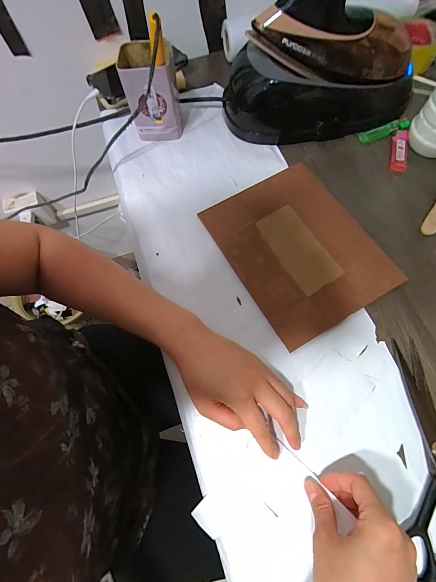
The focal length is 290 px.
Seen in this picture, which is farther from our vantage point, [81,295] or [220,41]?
[220,41]

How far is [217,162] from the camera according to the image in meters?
0.469

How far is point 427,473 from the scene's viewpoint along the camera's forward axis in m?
0.304

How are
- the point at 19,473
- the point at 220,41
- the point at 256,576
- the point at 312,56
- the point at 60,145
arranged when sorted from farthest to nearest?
1. the point at 60,145
2. the point at 220,41
3. the point at 312,56
4. the point at 256,576
5. the point at 19,473

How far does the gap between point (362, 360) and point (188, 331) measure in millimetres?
208

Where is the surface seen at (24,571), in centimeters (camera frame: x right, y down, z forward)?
(-12.7, 18.5, 19.3)

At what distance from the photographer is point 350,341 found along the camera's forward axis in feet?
1.165

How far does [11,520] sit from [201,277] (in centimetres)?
29.2

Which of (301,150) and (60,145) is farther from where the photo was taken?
(60,145)

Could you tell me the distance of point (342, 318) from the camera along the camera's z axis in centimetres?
36.9

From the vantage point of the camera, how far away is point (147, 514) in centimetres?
39.0

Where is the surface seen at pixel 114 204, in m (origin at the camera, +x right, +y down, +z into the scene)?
(-0.301, -0.250, 0.852)

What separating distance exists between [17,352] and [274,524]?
0.296m

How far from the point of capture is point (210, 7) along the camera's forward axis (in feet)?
1.651

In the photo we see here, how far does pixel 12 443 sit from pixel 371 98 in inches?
23.28

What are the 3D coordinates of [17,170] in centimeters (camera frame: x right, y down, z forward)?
(-46.1, -27.7, 67.7)

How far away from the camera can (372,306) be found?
1.223ft

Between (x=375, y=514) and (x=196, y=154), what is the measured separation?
494 mm

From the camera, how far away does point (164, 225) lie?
425mm

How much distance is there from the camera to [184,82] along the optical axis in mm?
525

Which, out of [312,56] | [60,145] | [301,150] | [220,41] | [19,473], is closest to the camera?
[19,473]

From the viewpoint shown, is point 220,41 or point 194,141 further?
point 220,41

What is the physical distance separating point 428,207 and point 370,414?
301 mm
